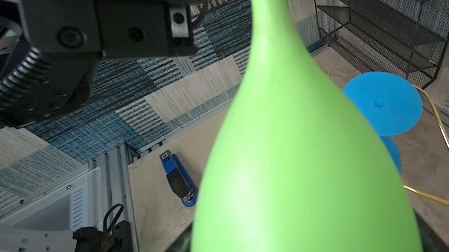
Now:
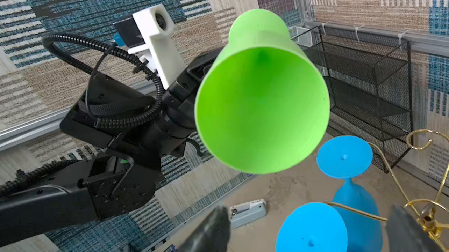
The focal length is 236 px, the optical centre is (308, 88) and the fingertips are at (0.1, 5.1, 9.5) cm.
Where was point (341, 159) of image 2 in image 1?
[376, 106]
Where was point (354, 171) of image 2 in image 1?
[397, 129]
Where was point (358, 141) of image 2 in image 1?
[397, 82]
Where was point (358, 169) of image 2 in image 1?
[404, 127]
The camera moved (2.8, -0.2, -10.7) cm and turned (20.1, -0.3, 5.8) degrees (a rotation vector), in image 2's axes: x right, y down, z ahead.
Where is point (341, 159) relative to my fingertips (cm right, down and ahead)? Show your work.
Match in image 1: (376, 106)
Lens distortion: small
Without the rotation = (376, 106) rotated by (-20.1, 0.3, -5.8) degrees = (390, 187)
Shift in x = 390 − 341 = 49 px
Pixels from centre = 390 − 308 = 82 px
Depth = (focal length × move right − pixels from centre × move ahead) ÷ shift = (236 × 2.8 − 82 × (-10.7)) ÷ 49 = (660.8 − (-877.4)) ÷ 49 = 1538.2 ÷ 49 = 31.4 cm
Right of the camera ≈ 4.4 cm
Down from the camera ≈ 8.9 cm
From the fingertips = (right, down, depth) − fingertips = (4.4, 8.9, 31.4) − (0.1, 5.1, 9.5) = (4.3, 3.8, 21.9) cm
Between the fingers? no
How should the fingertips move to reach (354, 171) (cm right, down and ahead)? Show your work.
Match in image 1: (397, 129)
Lens distortion: small
Without the rotation = (397, 129) rotated by (-20.1, 0.3, -5.8) degrees = (419, 213)
Shift in x = 419 − 354 = 65 px
Pixels from centre = 419 − 308 = 111 px
Depth = (focal length × move right − pixels from centre × move ahead) ÷ shift = (236 × 2.8 − 111 × (-10.7)) ÷ 65 = (660.8 − (-1187.7)) ÷ 65 = 1848.5 ÷ 65 = 28.4 cm
Right of the camera ≈ 5.5 cm
Down from the camera ≈ 9.4 cm
From the fingertips = (right, down, depth) − fingertips = (5.5, 9.4, 28.4) − (0.1, 5.1, 9.5) = (5.4, 4.3, 18.9) cm
Between the fingers? no
